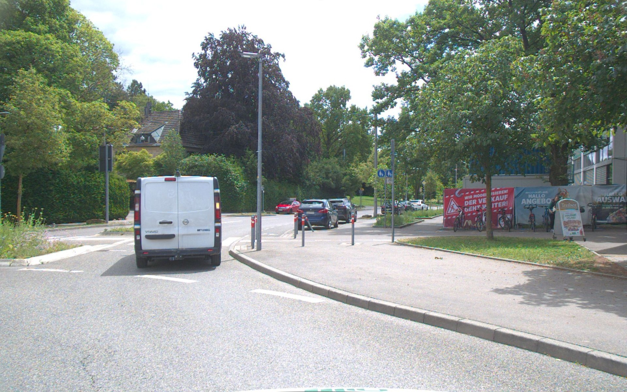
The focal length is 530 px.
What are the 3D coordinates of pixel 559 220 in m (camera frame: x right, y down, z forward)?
(8.57, 0.93, 18.75)

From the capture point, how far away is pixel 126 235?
2181 centimetres

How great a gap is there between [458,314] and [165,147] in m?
53.6

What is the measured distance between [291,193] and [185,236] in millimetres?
55006

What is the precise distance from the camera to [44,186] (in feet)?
102

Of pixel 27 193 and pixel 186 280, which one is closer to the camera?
pixel 186 280

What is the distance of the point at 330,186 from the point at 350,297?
225 ft

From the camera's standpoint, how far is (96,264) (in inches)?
485

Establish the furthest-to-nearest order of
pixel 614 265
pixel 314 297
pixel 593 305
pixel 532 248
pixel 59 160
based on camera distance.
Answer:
pixel 59 160 → pixel 532 248 → pixel 614 265 → pixel 314 297 → pixel 593 305

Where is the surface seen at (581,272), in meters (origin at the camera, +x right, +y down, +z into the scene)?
(4.55, 1.32, 9.14)

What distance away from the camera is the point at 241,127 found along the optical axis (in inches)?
2398

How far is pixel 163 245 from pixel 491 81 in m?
12.5

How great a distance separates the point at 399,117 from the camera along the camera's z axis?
33283mm

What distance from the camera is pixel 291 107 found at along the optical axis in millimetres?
63324

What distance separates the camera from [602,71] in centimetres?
808

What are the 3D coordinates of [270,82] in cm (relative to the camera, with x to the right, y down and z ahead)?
(-638, -1381, 6944)

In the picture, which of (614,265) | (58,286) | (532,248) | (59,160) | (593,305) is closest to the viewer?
(593,305)

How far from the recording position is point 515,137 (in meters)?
17.4

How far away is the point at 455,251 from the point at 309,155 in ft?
209

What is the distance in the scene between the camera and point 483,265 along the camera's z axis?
10306mm

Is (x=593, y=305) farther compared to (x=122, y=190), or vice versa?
(x=122, y=190)

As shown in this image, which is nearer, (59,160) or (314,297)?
(314,297)

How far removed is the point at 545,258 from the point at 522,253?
2.43 ft
